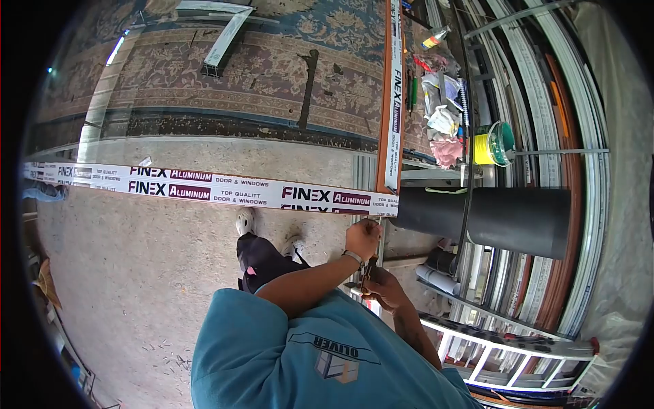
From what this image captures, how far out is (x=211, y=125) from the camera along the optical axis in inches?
14.67

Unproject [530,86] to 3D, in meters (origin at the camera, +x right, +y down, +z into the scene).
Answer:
(1.152, -0.717, 0.771)

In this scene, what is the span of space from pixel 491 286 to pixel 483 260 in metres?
0.207

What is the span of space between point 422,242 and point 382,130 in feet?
4.721

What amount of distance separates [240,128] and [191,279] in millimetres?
1025

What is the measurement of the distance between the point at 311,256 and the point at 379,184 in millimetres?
922

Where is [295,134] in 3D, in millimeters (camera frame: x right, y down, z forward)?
(-118, -155, 466)

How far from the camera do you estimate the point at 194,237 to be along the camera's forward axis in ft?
3.047

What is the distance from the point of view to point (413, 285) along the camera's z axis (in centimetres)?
171.5

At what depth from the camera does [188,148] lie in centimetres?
86.3

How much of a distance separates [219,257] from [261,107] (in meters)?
0.943

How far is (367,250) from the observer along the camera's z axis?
0.438m

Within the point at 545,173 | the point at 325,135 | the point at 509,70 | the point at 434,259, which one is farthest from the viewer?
the point at 434,259

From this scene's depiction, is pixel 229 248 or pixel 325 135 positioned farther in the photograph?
pixel 229 248

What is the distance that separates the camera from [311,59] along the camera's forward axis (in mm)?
465

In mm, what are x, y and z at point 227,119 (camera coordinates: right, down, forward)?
(-264, -182, 389)

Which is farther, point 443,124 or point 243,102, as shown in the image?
point 443,124

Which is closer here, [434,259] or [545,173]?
[545,173]

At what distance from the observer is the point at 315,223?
1.291 meters

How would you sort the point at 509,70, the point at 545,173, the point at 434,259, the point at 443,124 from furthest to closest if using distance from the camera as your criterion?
1. the point at 434,259
2. the point at 509,70
3. the point at 545,173
4. the point at 443,124

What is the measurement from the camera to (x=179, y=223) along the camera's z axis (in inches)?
34.61

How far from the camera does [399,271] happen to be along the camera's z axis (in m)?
1.621

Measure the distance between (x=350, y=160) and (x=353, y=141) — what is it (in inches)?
30.60
